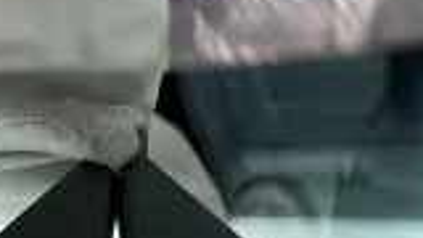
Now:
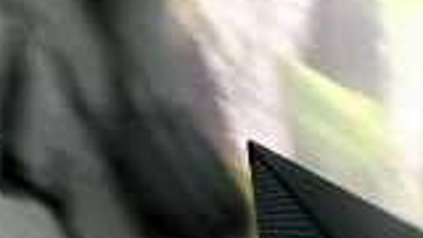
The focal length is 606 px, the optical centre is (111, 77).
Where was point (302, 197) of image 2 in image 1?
on the gripper
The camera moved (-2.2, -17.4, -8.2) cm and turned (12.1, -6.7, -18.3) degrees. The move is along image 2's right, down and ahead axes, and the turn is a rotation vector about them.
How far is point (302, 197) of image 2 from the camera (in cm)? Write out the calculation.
In image 1: it moves with the camera, so can't triangulate
Estimated depth: about 8.5 cm
